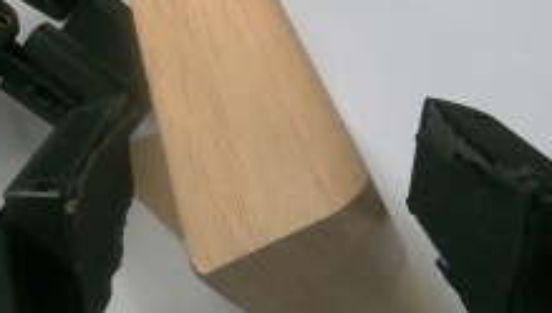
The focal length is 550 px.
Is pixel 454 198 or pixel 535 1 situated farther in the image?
pixel 535 1

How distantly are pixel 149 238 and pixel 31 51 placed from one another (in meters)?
0.088

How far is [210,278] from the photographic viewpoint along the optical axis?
82mm

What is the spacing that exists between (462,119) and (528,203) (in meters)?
0.022

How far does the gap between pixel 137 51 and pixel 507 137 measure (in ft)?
0.435

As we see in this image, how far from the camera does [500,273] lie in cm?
8.0

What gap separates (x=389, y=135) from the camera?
0.243 metres

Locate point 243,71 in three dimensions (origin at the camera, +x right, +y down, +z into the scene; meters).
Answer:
(-0.006, -0.015, 0.097)

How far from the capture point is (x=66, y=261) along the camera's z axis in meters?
0.068

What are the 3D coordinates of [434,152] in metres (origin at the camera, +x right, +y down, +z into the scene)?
(0.026, -0.001, 0.094)

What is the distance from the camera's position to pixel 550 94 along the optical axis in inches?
10.20

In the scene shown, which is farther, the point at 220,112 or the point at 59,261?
the point at 220,112

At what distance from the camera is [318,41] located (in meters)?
0.278

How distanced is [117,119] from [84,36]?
10.5 centimetres

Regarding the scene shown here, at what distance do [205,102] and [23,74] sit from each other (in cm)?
8.1

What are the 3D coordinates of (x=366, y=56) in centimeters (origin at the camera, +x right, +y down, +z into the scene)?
(4.4, -4.9, 27.2)

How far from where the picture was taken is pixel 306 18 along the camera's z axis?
0.944 feet

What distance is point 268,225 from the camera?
80mm

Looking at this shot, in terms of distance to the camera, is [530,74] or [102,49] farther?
[530,74]

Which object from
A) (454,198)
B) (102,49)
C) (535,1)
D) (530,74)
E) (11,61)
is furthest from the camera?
(535,1)

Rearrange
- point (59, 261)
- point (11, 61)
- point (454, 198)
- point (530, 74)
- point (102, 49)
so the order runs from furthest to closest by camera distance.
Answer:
point (530, 74) → point (102, 49) → point (11, 61) → point (454, 198) → point (59, 261)

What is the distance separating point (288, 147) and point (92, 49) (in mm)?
124

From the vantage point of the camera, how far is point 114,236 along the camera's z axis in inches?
3.22
